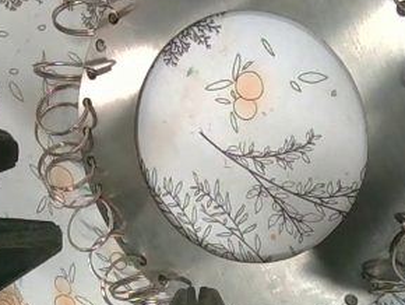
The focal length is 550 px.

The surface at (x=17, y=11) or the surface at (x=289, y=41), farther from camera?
the surface at (x=17, y=11)

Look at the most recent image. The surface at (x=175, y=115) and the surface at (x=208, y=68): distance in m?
approx. 0.02 m

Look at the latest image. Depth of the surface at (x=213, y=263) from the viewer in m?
approx. 0.21 m

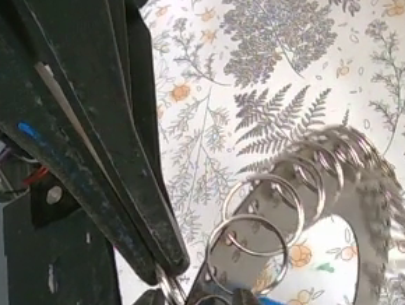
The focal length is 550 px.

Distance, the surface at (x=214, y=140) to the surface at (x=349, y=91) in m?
approx. 0.12 m

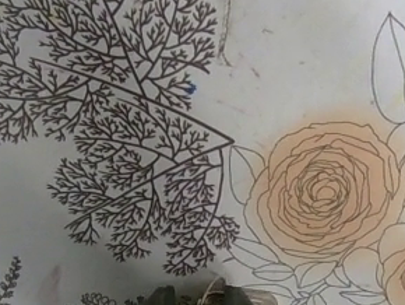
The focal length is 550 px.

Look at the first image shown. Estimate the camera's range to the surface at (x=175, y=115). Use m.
approx. 0.21 m

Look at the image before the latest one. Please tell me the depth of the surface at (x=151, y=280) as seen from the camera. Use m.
approx. 0.14 m

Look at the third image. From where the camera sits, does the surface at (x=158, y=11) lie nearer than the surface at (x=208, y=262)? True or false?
true

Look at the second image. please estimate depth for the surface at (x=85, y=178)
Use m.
approx. 0.12 m

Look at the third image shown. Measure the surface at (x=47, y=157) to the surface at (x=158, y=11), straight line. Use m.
approx. 0.04 m

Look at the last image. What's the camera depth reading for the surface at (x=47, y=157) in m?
approx. 0.13 m

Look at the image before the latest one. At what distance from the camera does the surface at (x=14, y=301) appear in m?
approx. 0.51 m

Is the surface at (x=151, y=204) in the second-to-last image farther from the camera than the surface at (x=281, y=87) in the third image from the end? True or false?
false

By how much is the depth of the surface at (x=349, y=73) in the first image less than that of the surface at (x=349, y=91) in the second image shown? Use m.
0.27 m

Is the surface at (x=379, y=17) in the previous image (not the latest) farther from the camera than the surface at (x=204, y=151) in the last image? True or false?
true

